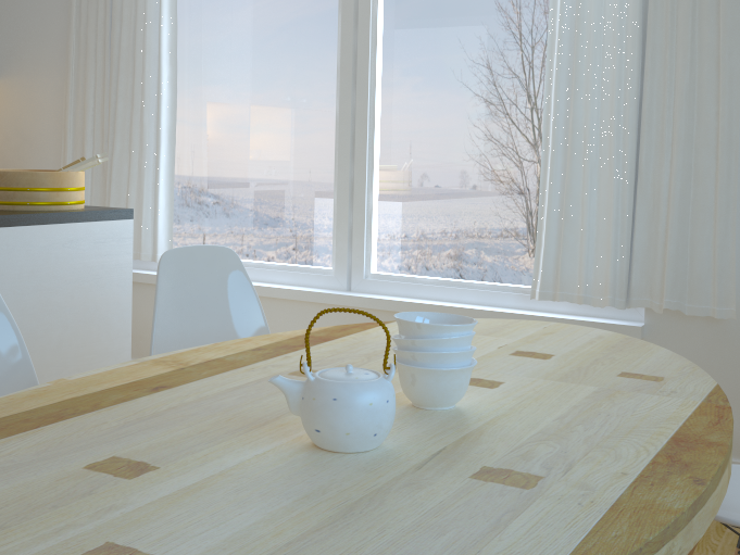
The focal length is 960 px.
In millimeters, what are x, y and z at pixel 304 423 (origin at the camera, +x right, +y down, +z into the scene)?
(-98, 218, 1476)

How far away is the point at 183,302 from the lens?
274cm

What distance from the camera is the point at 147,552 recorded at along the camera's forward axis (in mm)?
1093

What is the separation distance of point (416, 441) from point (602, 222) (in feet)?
7.72

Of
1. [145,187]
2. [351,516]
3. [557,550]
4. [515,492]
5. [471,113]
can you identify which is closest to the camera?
[557,550]

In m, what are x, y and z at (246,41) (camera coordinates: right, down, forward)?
(-0.61, -1.16, 4.66)

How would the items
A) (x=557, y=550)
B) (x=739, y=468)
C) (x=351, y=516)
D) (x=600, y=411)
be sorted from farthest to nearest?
(x=739, y=468)
(x=600, y=411)
(x=351, y=516)
(x=557, y=550)

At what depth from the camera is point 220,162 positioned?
4802 mm

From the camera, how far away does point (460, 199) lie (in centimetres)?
419

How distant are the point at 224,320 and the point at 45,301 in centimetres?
83

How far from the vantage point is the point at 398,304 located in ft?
13.9

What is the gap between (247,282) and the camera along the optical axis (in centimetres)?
287

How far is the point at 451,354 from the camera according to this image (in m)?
1.68

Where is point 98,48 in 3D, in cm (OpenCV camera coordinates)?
(-141, -119, 490)

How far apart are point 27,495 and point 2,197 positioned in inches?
92.0

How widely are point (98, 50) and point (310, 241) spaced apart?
5.05ft

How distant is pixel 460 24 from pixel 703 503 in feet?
10.2

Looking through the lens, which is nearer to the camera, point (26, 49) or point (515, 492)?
point (515, 492)

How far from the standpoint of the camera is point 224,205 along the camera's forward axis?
481 centimetres

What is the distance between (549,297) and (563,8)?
45.0 inches

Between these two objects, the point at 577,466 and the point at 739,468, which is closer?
the point at 577,466

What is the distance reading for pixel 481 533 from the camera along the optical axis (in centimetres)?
117

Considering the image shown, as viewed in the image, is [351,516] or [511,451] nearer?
[351,516]
